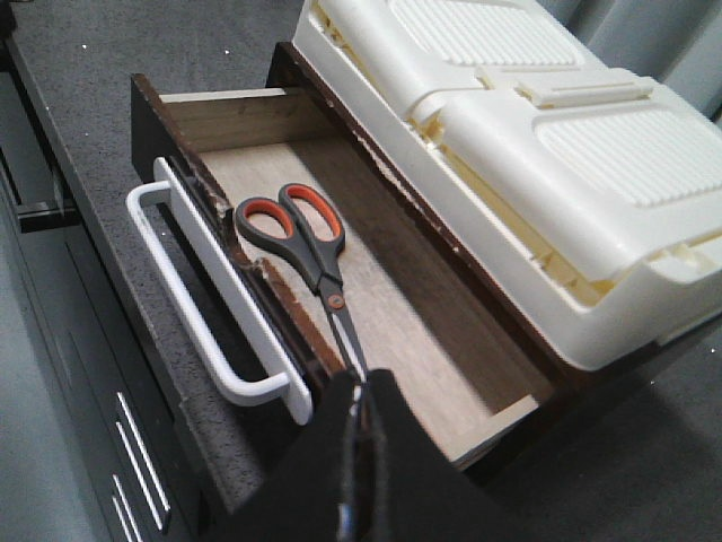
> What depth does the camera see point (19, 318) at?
I'd say 1331 millimetres.
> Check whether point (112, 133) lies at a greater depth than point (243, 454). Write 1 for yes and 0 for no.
1
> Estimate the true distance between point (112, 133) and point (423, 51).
It comes to 392 millimetres.
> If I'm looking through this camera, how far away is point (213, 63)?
About 773 millimetres.
